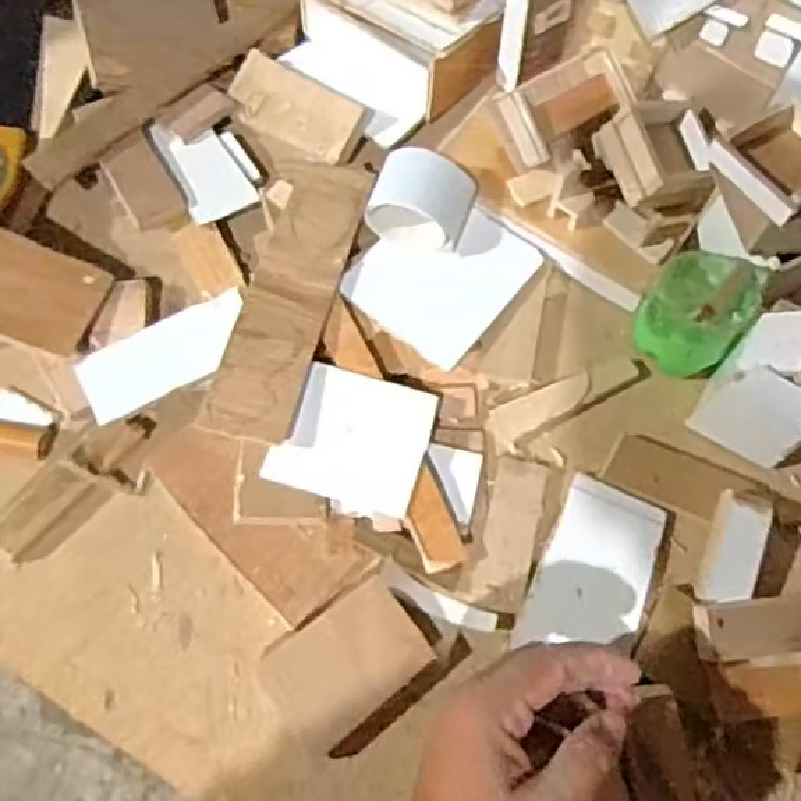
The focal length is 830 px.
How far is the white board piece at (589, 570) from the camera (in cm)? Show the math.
Endpoints: (582, 473), (515, 647)
Real span ~ 10.2 cm
Span in the image = sqrt((582 - 515)**2 + (647 - 473)**2) = 186 px
Distance = focal length * real span / span in the image = 830 * 10.2 / 186 = 45.5 cm
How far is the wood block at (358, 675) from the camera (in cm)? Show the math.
Endpoints: (279, 716), (413, 620)
Real span ~ 8.4 cm
Span in the image = sqrt((413 - 279)**2 + (716 - 620)**2) = 165 px
Distance = focal length * real span / span in the image = 830 * 8.4 / 165 = 42.3 cm
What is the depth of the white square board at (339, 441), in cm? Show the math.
Endpoints: (269, 447), (412, 494)
Real span ~ 8.5 cm
Span in the image = sqrt((412 - 269)**2 + (494 - 447)**2) = 151 px
Distance = focal length * real span / span in the image = 830 * 8.5 / 151 = 46.7 cm
